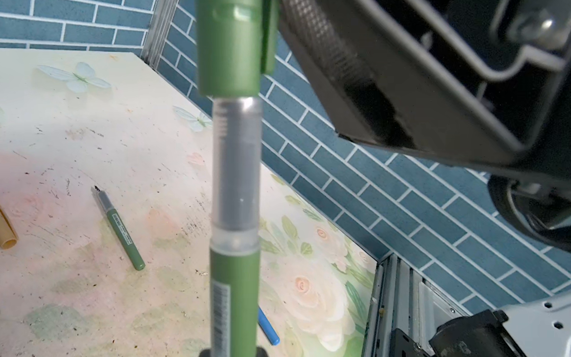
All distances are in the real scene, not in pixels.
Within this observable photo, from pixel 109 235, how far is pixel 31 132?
18.4 cm

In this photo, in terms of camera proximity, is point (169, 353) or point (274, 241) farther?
point (274, 241)

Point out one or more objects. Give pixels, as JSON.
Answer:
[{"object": "green round-ended cap", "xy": [226, 6]}, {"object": "dark green thin pen", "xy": [233, 312]}]

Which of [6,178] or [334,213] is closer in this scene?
[6,178]

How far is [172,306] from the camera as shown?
0.311 meters

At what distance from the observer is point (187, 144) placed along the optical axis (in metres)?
0.546

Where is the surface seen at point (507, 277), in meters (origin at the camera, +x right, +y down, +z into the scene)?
(0.404, 0.174, 0.653)

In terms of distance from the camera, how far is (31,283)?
241 millimetres

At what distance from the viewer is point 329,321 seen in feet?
1.453

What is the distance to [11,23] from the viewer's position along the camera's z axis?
432 millimetres

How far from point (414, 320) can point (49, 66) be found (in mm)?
753

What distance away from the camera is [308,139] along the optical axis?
69.7 centimetres

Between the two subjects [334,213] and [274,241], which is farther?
[334,213]

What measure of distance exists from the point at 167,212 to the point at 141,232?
0.052m

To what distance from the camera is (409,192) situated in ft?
2.171

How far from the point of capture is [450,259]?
0.677 meters

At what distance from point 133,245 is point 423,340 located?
479mm

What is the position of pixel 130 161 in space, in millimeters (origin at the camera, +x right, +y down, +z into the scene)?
(-235, -24, 427)
